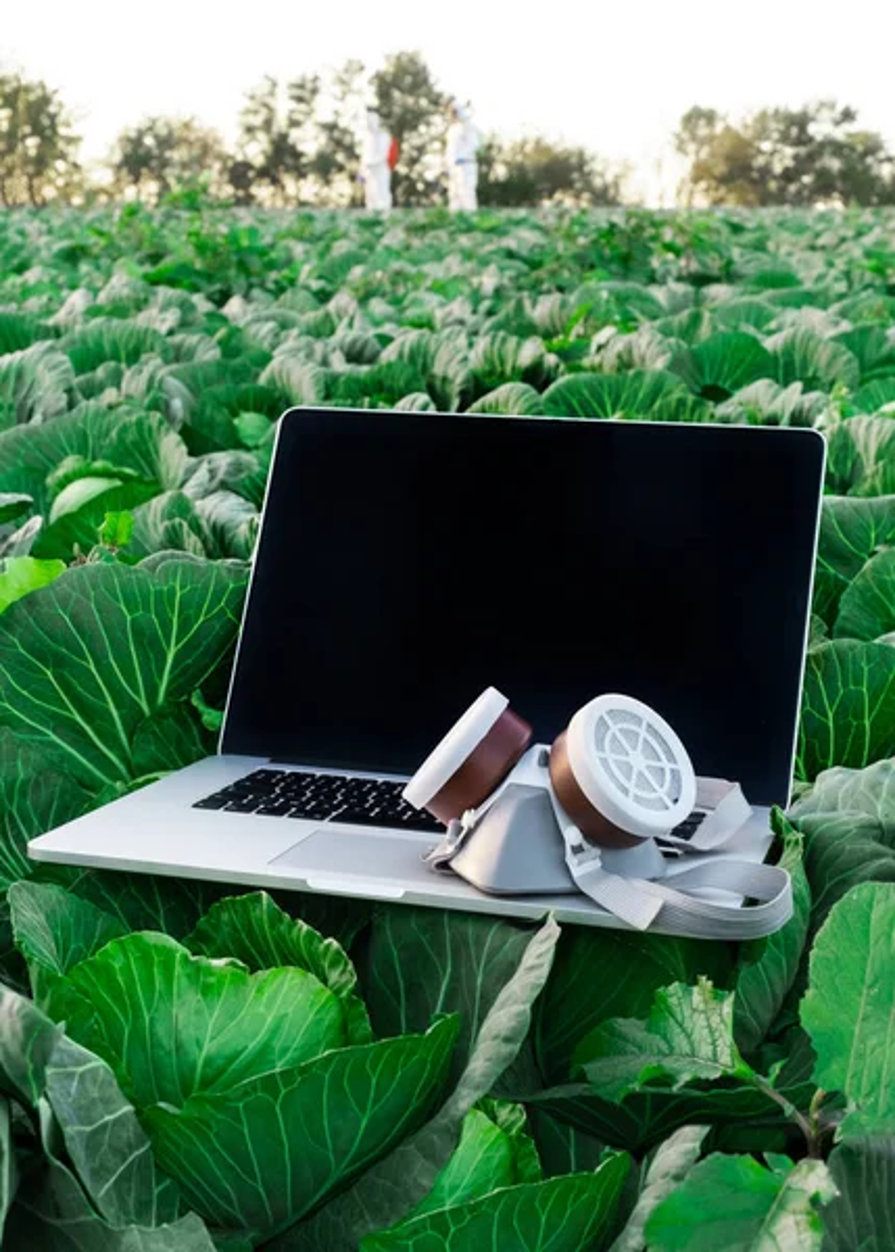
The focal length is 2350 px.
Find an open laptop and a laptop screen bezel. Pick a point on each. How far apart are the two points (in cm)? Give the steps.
Open laptop: at (468, 616), depth: about 142.5 cm
Laptop screen bezel: at (508, 424), depth: about 145.1 cm
Gap in the image plane: about 12.1 cm
Depth gap = 145.1 - 142.5 = 2.6 cm
Distance = sqrt(gap in the image plane^2 + depth gap^2) = sqrt(12.1^2 + 2.6^2) = 12.4 cm
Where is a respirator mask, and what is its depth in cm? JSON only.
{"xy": [597, 821], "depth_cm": 112.4}
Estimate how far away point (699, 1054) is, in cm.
105.4
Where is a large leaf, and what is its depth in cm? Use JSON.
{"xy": [443, 1127], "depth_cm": 104.7}
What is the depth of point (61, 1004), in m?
1.098
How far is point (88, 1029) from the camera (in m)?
1.088
